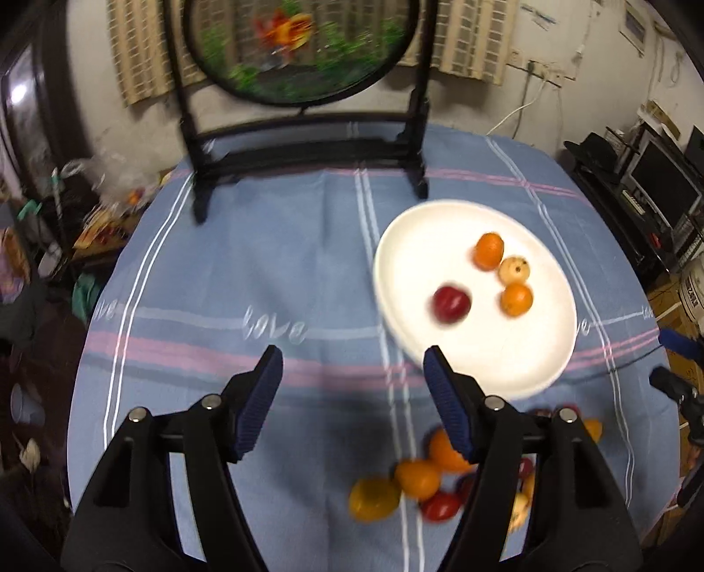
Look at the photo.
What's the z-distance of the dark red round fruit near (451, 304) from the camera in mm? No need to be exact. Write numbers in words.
Two hundred thirty-five millimetres.
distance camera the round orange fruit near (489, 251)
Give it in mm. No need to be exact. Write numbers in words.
Two hundred seventy-seven millimetres.
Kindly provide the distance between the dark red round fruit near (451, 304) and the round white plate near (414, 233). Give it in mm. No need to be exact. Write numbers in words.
One hundred nine millimetres.
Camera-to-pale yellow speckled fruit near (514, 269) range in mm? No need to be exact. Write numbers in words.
Two hundred sixty-eight millimetres.
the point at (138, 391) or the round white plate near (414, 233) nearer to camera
The point at (138, 391).
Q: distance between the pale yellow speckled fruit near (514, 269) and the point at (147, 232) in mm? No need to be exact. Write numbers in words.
Five hundred millimetres.
